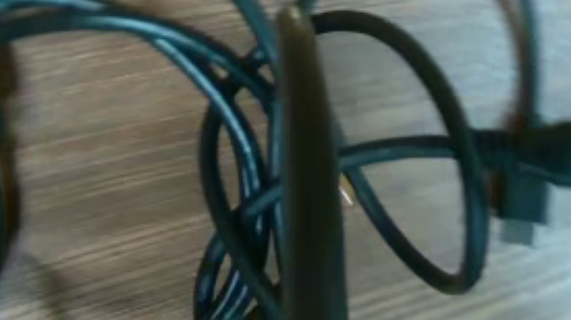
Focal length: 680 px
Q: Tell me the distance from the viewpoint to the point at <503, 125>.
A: I'd say 25.6 centimetres.
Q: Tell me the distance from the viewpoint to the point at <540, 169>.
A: I'd say 23.8 centimetres.
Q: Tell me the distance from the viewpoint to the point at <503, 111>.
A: I'd say 25.4 centimetres.
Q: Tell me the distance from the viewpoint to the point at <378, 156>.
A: I'd say 23.2 centimetres.
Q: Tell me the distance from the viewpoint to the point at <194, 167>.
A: I'd say 21.7 centimetres.
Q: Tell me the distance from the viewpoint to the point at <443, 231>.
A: I'd say 25.6 centimetres.
